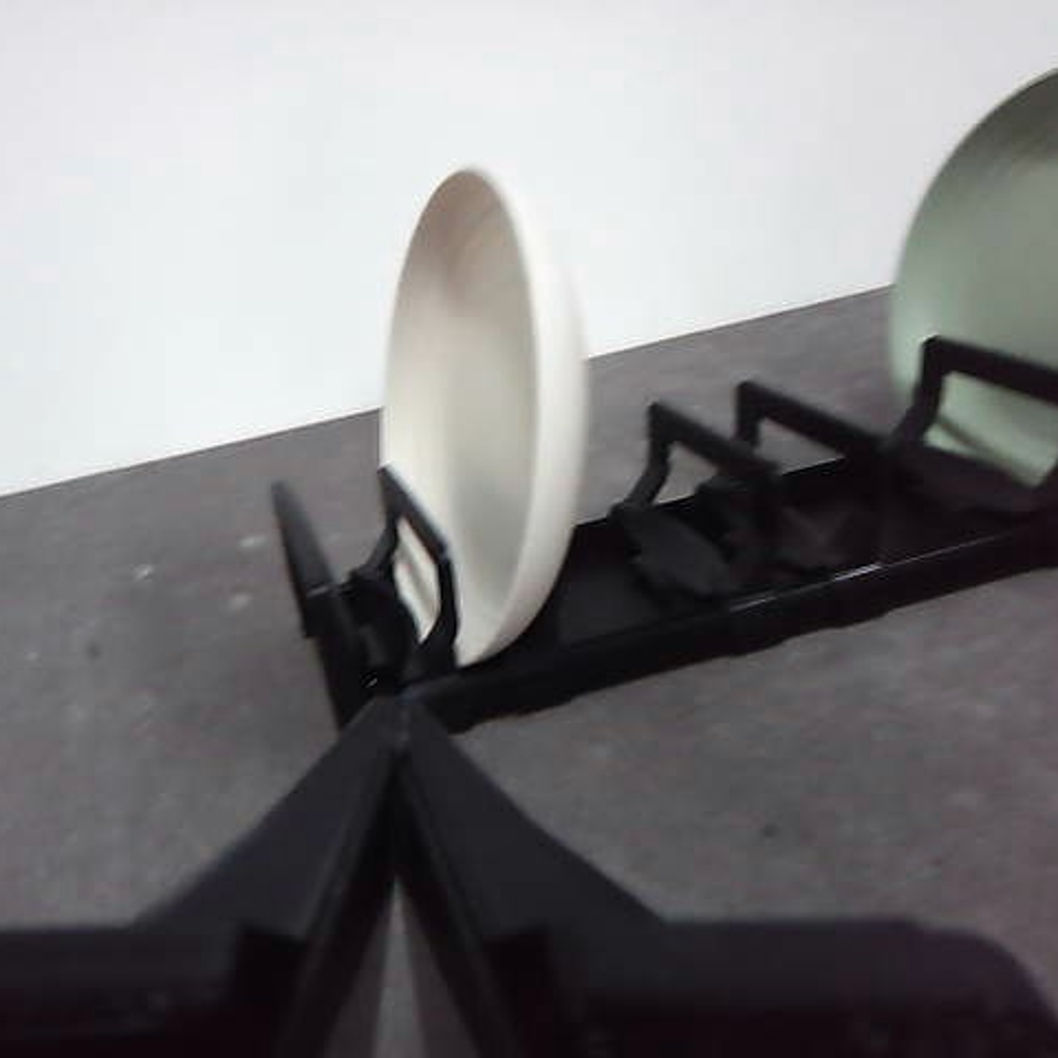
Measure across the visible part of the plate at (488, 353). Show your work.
Real span ≈ 18.1 cm
Edges: (483, 173), (483, 657)
Apparent span = 657 - 173 = 484 px
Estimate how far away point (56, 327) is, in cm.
69.8
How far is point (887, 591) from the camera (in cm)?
42.2
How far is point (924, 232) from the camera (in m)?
0.520
